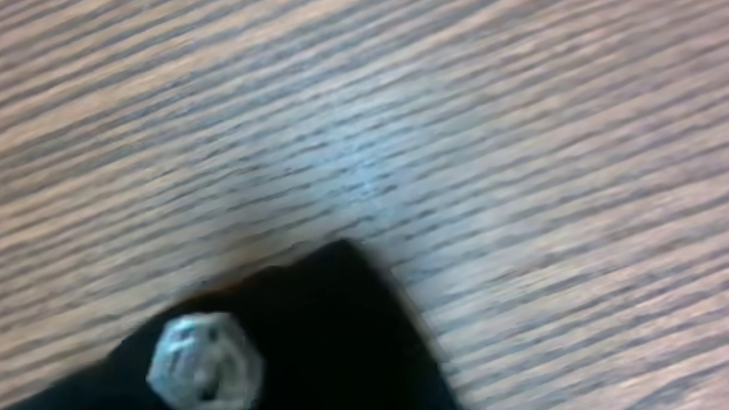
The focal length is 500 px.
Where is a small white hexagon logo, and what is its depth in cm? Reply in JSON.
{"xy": [204, 365], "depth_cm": 9.8}
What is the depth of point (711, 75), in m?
0.104
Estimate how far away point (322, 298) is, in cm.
10.2
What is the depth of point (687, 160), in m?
0.103
